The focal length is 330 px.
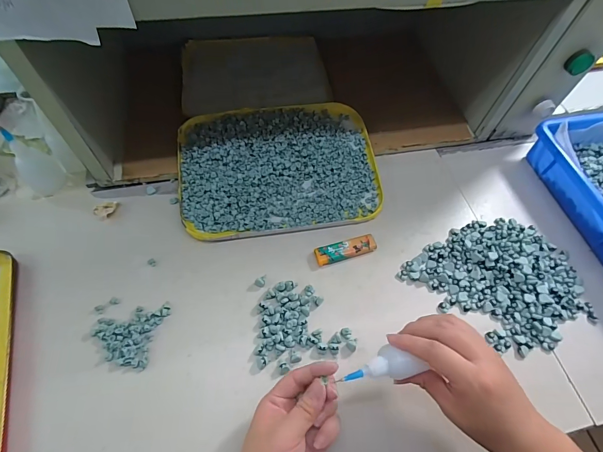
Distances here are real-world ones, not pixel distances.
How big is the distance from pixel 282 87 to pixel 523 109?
1.232 ft

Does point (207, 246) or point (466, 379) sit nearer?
point (466, 379)

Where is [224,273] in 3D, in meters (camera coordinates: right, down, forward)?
(-0.094, 0.058, 0.405)

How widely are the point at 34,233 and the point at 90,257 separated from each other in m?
0.092

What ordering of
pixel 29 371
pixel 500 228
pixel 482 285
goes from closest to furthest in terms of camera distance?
pixel 29 371 < pixel 482 285 < pixel 500 228

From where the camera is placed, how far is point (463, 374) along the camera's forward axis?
0.837ft

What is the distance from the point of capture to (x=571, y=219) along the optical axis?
473 mm

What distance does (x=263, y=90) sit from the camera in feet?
1.847

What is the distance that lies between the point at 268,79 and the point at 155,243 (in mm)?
340

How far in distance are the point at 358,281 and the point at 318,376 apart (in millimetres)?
141

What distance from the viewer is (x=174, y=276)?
400mm

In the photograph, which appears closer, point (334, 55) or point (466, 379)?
point (466, 379)

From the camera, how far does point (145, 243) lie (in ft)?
1.387

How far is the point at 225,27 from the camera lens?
675mm

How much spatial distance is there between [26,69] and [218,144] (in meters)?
0.217

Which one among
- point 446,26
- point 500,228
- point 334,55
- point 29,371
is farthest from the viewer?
point 334,55

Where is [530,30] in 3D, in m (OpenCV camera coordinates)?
(0.287, -0.246, 0.417)

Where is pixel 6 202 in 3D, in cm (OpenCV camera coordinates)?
(-40.6, -3.2, 45.7)

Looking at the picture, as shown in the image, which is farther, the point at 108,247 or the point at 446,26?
the point at 446,26

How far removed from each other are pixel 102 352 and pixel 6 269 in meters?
0.154

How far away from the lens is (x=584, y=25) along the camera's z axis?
0.390 metres

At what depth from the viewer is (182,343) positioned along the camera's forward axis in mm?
364

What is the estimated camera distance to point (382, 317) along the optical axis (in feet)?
1.276
